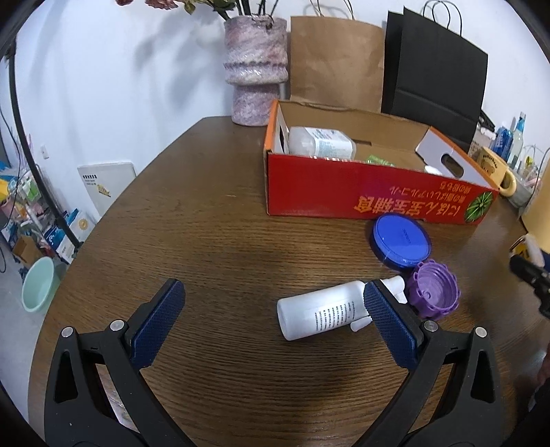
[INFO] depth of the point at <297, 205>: 8 inches
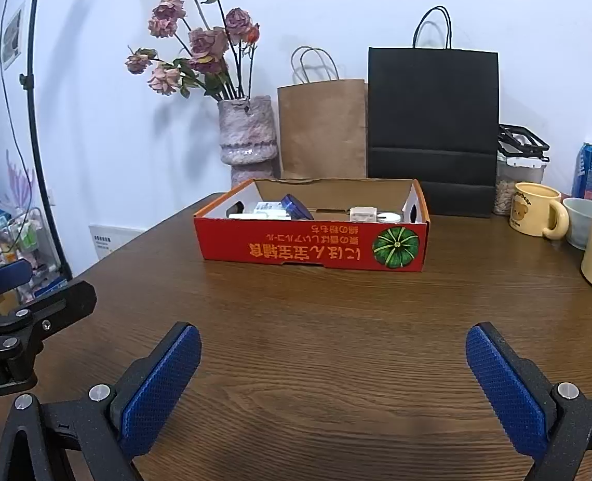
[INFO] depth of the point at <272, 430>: 8 inches
